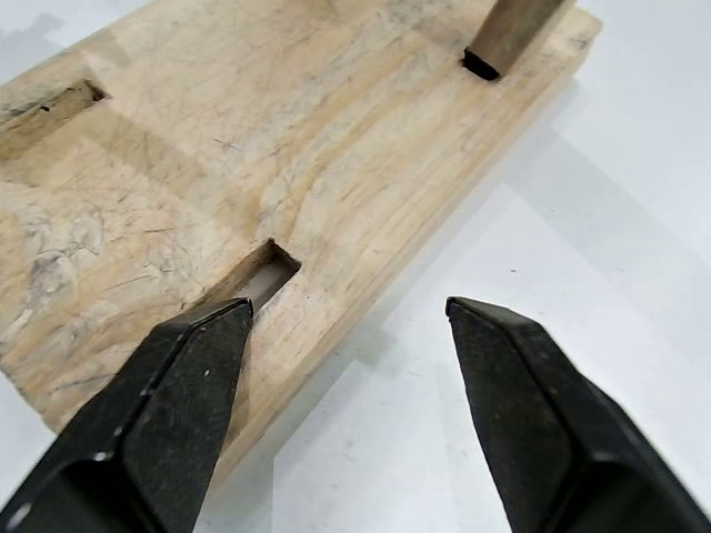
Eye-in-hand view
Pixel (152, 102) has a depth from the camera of 12.3 centimeters.
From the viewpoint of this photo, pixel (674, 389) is 12.2 centimeters away.
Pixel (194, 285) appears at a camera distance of 10.0 centimeters.
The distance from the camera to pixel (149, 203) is 10.9 centimeters.
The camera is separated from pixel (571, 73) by 15.4 centimeters.
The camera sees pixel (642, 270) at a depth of 13.7 centimeters.
